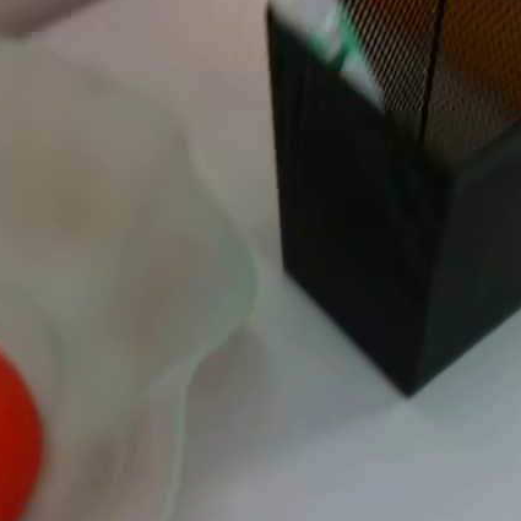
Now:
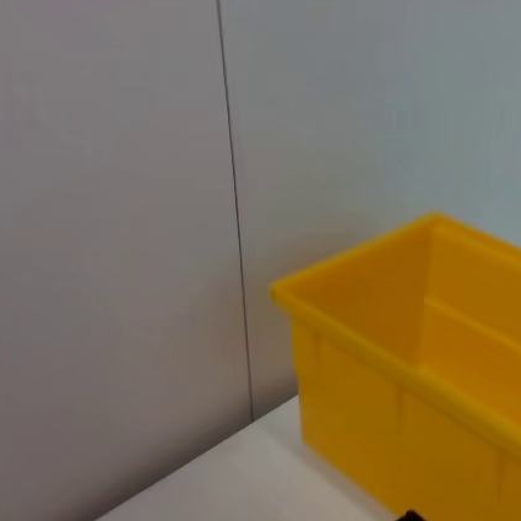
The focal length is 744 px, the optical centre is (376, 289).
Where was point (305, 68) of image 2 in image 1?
out of view
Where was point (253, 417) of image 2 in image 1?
out of view
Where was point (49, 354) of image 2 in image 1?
out of view
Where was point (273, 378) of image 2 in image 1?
out of view
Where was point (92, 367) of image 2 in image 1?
out of view
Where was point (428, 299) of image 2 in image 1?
out of view
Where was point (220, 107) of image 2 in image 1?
out of view
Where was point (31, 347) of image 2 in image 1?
out of view
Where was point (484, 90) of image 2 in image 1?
out of view
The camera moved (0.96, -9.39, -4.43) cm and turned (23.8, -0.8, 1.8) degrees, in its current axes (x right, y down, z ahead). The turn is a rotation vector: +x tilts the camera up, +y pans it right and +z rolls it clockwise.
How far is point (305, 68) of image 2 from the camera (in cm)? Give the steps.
Same point in image 1: out of view, so can't triangulate
Depth by eye ≈ 42.2 cm
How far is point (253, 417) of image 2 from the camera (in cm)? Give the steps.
Same point in image 1: out of view, so can't triangulate
Depth by eye ≈ 50.9 cm
